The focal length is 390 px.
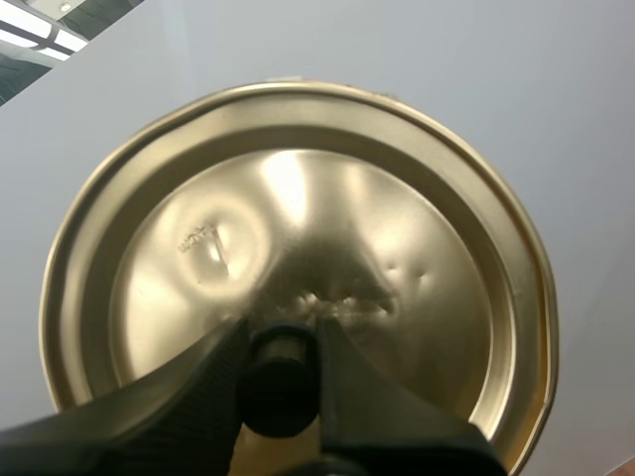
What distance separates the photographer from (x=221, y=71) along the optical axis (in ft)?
1.138

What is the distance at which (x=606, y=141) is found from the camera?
38.2 cm

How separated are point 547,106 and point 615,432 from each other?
46.6 cm

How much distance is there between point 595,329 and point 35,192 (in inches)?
25.00

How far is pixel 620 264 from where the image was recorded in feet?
1.433

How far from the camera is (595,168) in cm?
38.9

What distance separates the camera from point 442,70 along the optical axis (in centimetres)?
33.9

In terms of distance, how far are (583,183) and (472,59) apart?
179 millimetres

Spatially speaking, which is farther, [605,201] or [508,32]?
[605,201]

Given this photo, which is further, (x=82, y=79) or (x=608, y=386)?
(x=608, y=386)

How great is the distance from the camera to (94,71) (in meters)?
0.356

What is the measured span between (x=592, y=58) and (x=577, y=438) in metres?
0.479

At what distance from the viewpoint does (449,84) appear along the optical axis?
1.123 ft

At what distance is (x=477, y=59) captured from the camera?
34.0 cm

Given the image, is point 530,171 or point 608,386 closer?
point 530,171

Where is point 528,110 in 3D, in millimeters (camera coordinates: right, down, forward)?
(190, -118, 357)

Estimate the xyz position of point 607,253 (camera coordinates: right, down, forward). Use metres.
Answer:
(0.318, 0.019, 0.429)
